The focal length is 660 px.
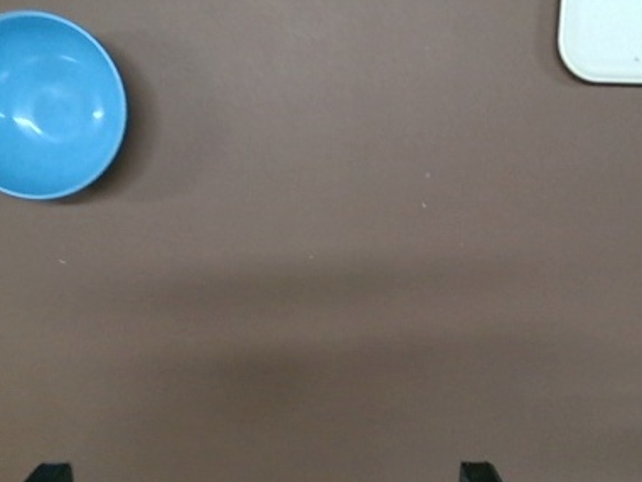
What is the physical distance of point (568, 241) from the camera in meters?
0.547

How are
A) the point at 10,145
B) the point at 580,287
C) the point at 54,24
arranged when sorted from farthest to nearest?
the point at 580,287, the point at 10,145, the point at 54,24

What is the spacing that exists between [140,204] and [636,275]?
1.373ft

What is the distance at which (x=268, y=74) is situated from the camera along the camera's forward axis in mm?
518

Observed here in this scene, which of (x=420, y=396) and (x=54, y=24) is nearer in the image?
(x=54, y=24)

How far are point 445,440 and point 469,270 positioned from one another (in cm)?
15.3

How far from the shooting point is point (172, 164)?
1.736ft

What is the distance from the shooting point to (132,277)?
21.46 inches

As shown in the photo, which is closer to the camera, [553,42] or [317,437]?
[553,42]

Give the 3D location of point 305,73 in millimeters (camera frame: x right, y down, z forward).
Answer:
(-12, -134, 519)

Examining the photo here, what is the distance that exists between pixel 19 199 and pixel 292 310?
244 mm

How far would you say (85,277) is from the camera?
21.43 inches

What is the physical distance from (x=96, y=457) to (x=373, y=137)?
0.367 m

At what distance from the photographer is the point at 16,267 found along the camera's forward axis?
1.777 ft

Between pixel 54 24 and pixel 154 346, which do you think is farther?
pixel 154 346

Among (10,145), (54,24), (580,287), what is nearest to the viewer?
(54,24)

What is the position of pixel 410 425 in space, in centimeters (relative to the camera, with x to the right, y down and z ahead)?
(7.8, 16.1, 57.3)

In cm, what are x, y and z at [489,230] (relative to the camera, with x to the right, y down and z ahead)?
(13.9, -0.9, 54.4)

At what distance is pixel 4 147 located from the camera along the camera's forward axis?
1.677ft

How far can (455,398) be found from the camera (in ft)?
1.869

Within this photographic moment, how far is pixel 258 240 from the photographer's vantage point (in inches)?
21.31

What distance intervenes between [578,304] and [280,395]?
26.6 centimetres

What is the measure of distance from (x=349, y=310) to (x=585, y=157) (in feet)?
0.758
